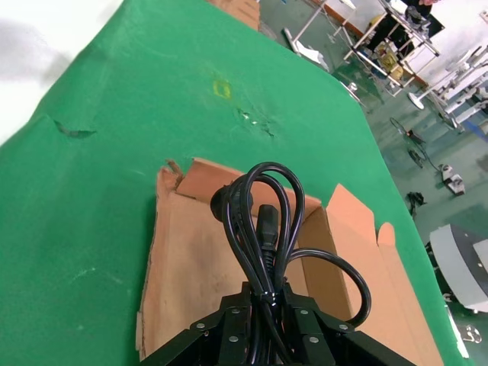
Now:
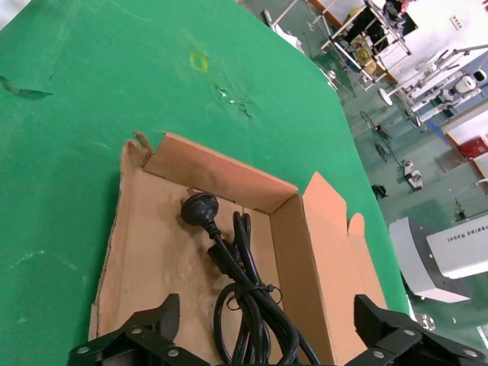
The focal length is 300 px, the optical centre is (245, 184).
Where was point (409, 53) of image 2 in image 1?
[437, 54]
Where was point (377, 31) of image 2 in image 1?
[400, 36]
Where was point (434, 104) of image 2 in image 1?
[470, 104]
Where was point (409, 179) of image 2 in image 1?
[449, 184]
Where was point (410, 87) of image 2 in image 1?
[442, 88]
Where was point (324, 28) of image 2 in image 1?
[345, 39]
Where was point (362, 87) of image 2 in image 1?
[390, 93]
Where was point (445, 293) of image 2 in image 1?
out of view
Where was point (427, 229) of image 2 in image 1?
[473, 237]
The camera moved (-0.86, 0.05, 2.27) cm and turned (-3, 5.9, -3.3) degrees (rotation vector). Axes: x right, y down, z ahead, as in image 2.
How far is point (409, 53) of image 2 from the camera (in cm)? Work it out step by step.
Match in image 1: (437, 54)
Lens distortion: small
Corrected for the turn = (437, 54) rotated by (3, -5.9, 3.3) degrees = (407, 53)
Parallax in x = 407 - 409 = -2 px, too small to triangulate
Depth ≈ 416.7 cm
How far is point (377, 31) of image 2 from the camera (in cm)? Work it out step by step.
Match in image 1: (400, 36)
Lens distortion: small
Corrected for the turn = (400, 36) rotated by (3, -5.9, 3.3) degrees = (375, 32)
Parallax in x = 375 - 377 = -2 px, too small to triangulate
Depth ≈ 412.7 cm
